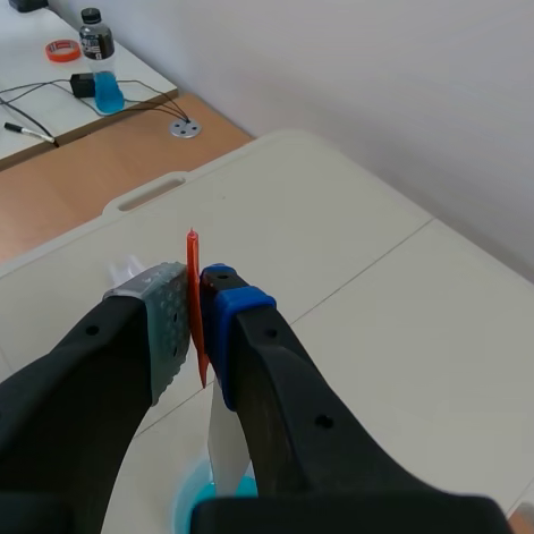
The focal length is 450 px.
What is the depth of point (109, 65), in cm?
102.6
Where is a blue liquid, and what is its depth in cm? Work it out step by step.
Pixel: (109, 96)
Endpoints: (108, 71), (110, 112)
Apparent size = sqrt((110 - 108)^2 + (112 - 71)^2) = 41 px
Physical size: about 9.3 cm
Distance from the camera = focal length * physical size / apparent size = 450 * 9.3 / 41 = 102.1 cm
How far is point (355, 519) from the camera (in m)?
0.042
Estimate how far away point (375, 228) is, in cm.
57.7
